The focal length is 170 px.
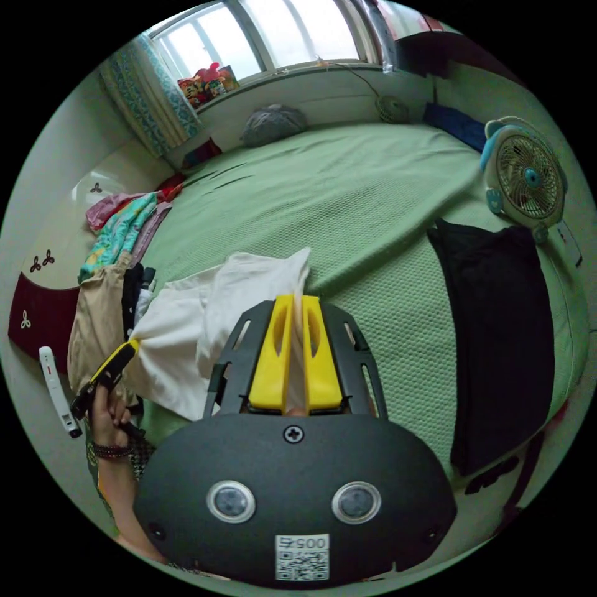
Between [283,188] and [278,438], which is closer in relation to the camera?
[278,438]

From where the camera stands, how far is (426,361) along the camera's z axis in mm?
202

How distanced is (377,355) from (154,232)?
1086 mm

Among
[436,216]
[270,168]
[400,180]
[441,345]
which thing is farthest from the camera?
[270,168]

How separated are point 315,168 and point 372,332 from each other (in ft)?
1.91

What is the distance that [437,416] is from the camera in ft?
0.54

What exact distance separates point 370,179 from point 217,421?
0.56 m

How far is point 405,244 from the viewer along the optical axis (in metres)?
0.27

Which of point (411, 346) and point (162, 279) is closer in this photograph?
point (411, 346)

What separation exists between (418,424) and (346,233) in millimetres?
358

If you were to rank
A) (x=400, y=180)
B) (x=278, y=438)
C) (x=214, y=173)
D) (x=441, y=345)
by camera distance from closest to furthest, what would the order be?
(x=278, y=438)
(x=441, y=345)
(x=400, y=180)
(x=214, y=173)

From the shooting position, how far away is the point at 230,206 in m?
0.51

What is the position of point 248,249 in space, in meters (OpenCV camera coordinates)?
(-0.120, -0.122, 0.380)

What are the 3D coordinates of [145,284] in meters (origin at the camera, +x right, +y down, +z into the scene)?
(-0.480, -0.056, 0.411)

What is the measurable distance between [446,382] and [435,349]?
0.05 m

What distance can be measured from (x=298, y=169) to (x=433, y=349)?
68.1cm

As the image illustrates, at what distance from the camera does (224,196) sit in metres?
0.58

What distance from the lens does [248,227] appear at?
1.383 ft

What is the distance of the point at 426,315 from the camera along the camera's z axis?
22.4 centimetres

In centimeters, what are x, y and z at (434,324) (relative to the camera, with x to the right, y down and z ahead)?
(20.1, 3.3, 21.5)

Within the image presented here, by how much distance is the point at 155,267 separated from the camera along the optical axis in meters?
0.50

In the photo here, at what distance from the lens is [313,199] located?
0.40m

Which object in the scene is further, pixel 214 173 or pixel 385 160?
pixel 214 173
